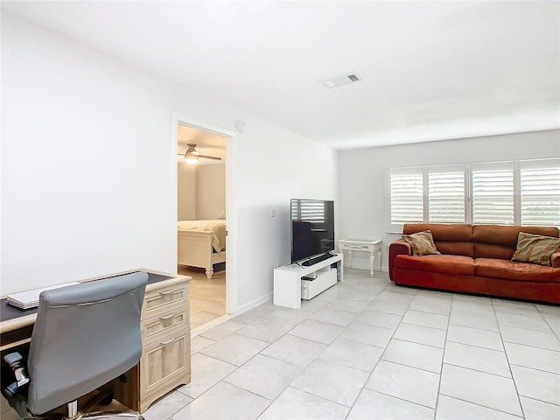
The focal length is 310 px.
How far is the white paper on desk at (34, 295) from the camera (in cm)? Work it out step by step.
Endpoints: (6, 298), (79, 283)
Physical size ≈ 39.3 cm
Apparent size = √((79 − 6)² + (298 − 283)²) = 75 px
Depth = focal length × physical size / apparent size = 310 × 39.3 / 75 = 162.4 cm
